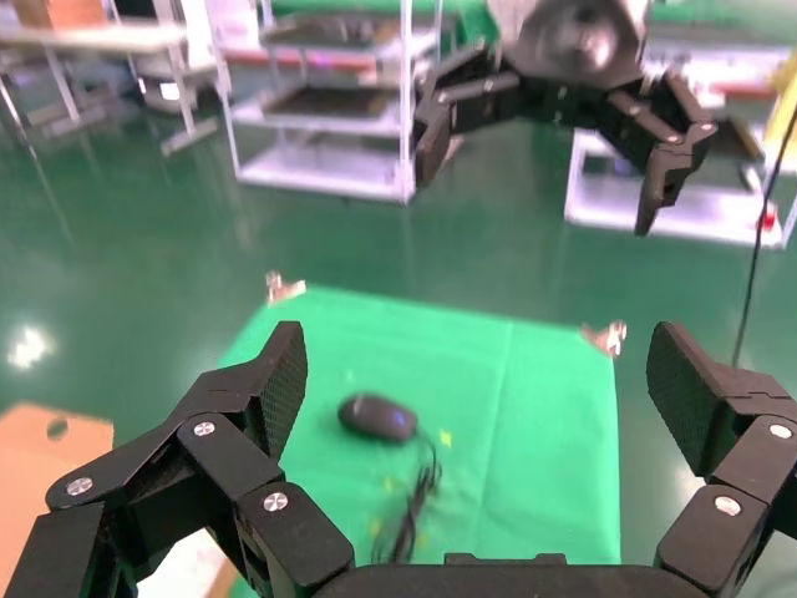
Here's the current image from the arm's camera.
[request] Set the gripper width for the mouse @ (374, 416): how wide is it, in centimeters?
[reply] 4.8cm
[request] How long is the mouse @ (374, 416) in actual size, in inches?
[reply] 3.6in
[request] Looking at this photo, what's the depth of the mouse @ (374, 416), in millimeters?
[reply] 639mm
